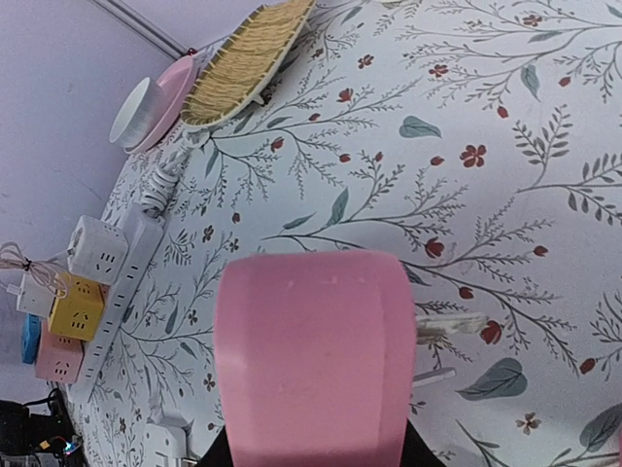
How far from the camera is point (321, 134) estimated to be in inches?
10.15

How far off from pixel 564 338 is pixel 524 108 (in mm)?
133

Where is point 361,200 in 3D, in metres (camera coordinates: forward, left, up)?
(0.213, -0.032, 0.020)

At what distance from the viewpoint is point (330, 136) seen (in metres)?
0.250

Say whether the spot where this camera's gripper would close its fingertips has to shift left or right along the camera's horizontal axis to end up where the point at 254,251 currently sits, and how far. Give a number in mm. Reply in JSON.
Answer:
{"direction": "left", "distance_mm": 47}

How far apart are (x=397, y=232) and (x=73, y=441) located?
1.782 feet

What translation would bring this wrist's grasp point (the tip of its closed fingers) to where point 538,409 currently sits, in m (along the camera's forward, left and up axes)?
(0.018, -0.102, -0.029)

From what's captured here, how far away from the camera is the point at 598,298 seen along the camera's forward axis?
11.2 centimetres

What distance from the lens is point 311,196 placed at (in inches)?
9.45

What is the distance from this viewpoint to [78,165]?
1.793ft

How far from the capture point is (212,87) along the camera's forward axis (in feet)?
1.241

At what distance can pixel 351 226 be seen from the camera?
0.690ft

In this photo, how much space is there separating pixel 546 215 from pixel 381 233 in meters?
0.097

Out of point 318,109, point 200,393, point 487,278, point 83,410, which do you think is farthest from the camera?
point 83,410

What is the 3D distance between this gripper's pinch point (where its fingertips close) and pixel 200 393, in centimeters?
18.7

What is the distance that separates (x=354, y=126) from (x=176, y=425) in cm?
29.1

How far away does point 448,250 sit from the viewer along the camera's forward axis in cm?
16.7

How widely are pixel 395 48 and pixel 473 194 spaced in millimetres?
156

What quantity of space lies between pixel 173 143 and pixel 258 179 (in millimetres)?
231

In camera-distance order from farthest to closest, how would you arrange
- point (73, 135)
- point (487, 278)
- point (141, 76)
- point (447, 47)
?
point (141, 76) → point (73, 135) → point (447, 47) → point (487, 278)

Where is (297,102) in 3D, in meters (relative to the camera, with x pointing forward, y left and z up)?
(0.292, 0.013, 0.119)

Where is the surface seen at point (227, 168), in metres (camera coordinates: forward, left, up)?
(0.320, 0.084, 0.062)

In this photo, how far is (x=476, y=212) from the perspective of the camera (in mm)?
164

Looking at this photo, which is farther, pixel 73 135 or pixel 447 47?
pixel 73 135

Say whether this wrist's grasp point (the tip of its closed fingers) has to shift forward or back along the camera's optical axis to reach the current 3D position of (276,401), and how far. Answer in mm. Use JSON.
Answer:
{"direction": "back", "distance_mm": 48}

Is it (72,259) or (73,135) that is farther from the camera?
(73,135)

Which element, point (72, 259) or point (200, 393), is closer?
point (200, 393)
